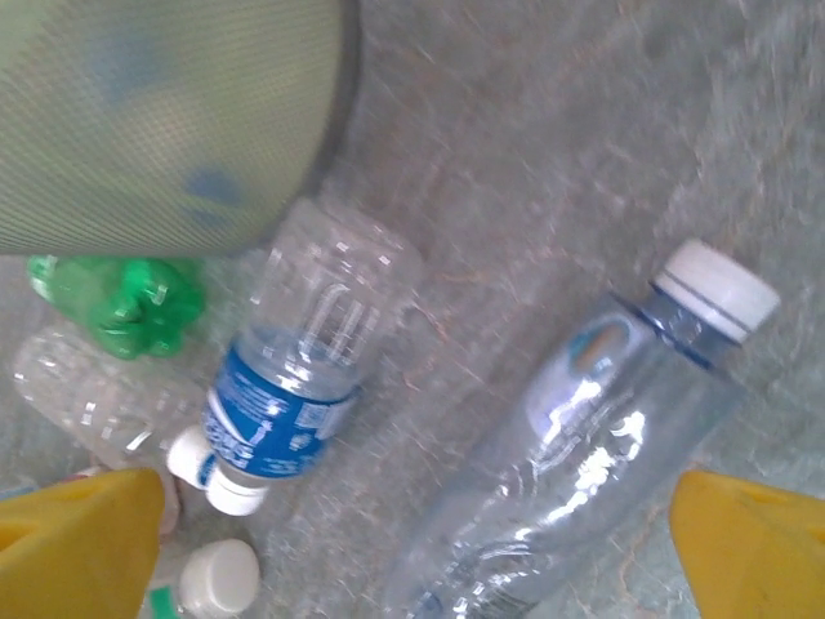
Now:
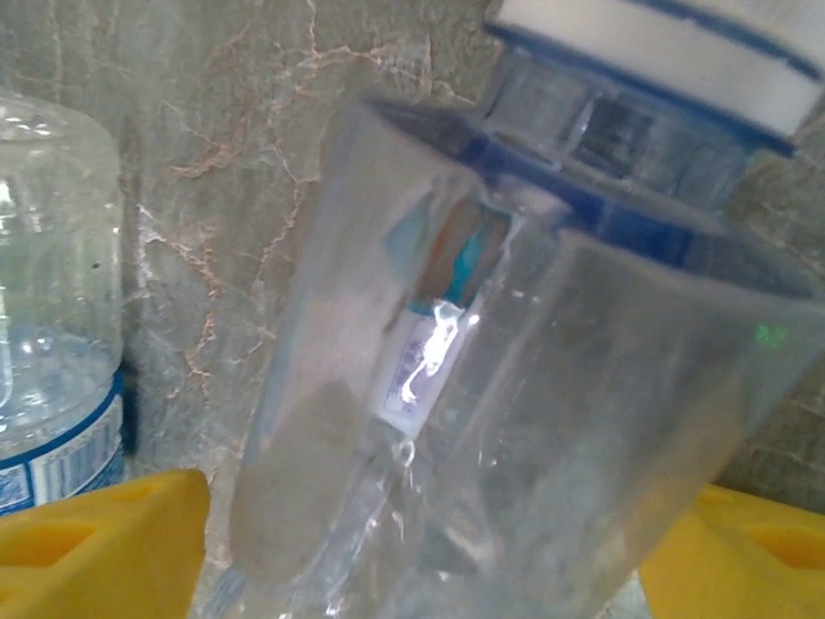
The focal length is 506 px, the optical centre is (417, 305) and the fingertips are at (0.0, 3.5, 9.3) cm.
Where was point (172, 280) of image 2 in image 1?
[415, 330]
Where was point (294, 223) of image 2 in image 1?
[509, 320]
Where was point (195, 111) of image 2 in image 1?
[470, 253]
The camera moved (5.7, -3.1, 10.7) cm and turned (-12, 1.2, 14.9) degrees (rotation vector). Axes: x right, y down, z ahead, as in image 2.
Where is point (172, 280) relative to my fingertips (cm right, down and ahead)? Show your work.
In image 1: (415, 330)
Lens distortion: small
Corrected for the turn = (415, 330) rotated by (12, -1.2, -14.9) degrees = (397, 226)
Shift in x = 397 - 172 = 225 px
Pixels from centre = 397 - 417 = -20 px
Depth = (focal length × move right - pixels from centre × move ahead) / shift = (506 × 5.7 - (-20) × 10.7) / 225 = (2884.2 - (-214)) / 225 = 3098.2 / 225 = 13.8 cm
Right of the camera = (x - centre x) × depth / focal length = (172 - 417) × 13.8 / 506 = -6.7 cm
Down from the camera = (y - centre y) × depth / focal length = (280 - 305) × 13.8 / 506 = -0.7 cm
Offset = (right, down, depth) - fingertips = (-6.7, -0.7, 13.8) - (0.0, 3.5, 9.3) = (-6.7, -4.2, 4.5) cm
Between the fingers? no
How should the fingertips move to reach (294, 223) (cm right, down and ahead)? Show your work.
In image 1: (509, 320)
Lens distortion: small
Corrected for the turn = (509, 320) rotated by (12, -1.2, -14.9) degrees = (487, 191)
Shift in x = 487 - 294 = 193 px
Pixels from centre = 487 - 417 = 70 px
Depth = (focal length × move right - pixels from centre × move ahead) / shift = (506 × 5.7 - 70 × 10.7) / 193 = (2884.2 - 749) / 193 = 2135.2 / 193 = 11.1 cm
Right of the camera = (x - centre x) × depth / focal length = (294 - 417) × 11.1 / 506 = -2.7 cm
Down from the camera = (y - centre y) × depth / focal length = (223 - 305) × 11.1 / 506 = -1.8 cm
Offset = (right, down, depth) - fingertips = (-2.7, -1.8, 11.1) - (0.0, 3.5, 9.3) = (-2.7, -5.3, 1.8) cm
Between the fingers? no
